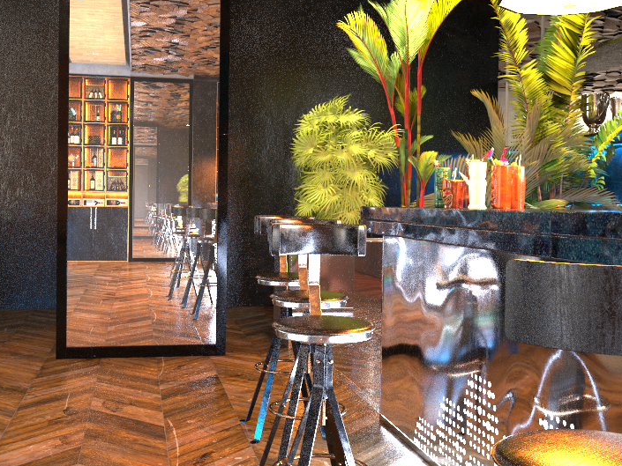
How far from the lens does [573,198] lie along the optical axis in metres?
6.96

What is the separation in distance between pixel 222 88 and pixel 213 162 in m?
0.57

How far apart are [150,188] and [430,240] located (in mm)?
3108

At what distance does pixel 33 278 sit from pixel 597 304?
807 centimetres

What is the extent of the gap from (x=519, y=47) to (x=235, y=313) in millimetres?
3879

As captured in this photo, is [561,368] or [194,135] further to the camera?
[194,135]

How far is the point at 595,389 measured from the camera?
7.60 ft

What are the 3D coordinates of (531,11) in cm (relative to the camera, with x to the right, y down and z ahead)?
(102, -103, 363)

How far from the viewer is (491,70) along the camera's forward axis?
9.34m

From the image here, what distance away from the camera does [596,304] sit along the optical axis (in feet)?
3.14

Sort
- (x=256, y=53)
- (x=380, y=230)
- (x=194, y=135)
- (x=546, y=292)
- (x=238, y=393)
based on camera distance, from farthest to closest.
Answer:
(x=256, y=53)
(x=194, y=135)
(x=238, y=393)
(x=380, y=230)
(x=546, y=292)

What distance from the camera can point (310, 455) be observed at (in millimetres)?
2398

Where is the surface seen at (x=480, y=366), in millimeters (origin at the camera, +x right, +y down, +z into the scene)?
(657, 517, 3070)

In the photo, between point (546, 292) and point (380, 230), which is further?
point (380, 230)

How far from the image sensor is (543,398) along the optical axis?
261 cm

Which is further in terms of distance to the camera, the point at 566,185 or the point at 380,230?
the point at 566,185

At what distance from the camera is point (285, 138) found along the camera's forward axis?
29.0 feet

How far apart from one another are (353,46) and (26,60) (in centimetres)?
360

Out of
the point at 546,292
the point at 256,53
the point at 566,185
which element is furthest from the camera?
the point at 256,53

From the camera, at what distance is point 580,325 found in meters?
0.97

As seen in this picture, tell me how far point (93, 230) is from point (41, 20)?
139 inches

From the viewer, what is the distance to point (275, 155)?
8.81 metres

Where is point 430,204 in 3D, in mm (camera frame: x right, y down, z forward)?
(1106, -264, 7314)
